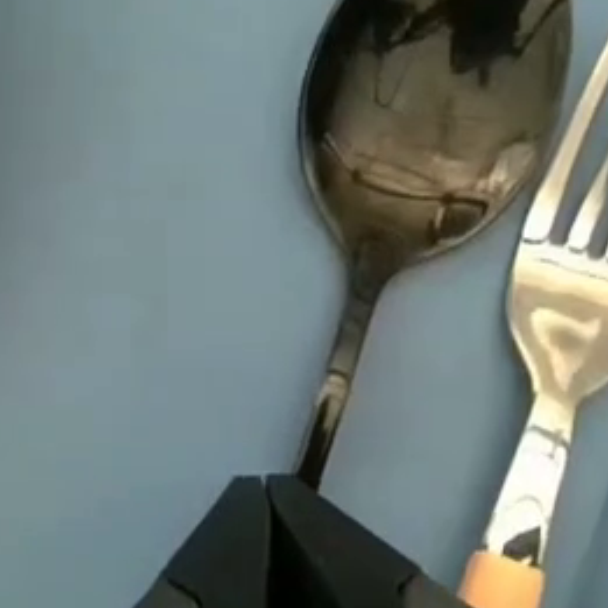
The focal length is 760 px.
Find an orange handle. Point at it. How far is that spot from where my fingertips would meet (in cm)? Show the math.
Where the fingertips would meet: at (277, 508), depth ≈ 10.9 cm
Orange handle: at (502, 583), depth ≈ 10.8 cm
Forward = object depth - fingertip depth = 10.8 - 10.9 = -0.1 cm
Right of the fingertips ≈ 3.2 cm
Down from the fingertips ≈ 1.1 cm
Distance = sqrt(forward^2 + right^2 + down^2) = sqrt((-0.1)^2 + 3.2^2 + 1.1^2) = 3.4 cm
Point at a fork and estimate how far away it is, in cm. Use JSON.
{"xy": [585, 292], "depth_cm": 11.9}
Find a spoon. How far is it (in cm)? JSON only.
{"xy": [434, 78], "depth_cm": 11.7}
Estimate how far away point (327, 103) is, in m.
0.12
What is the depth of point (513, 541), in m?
0.11
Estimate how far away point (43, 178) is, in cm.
12.8
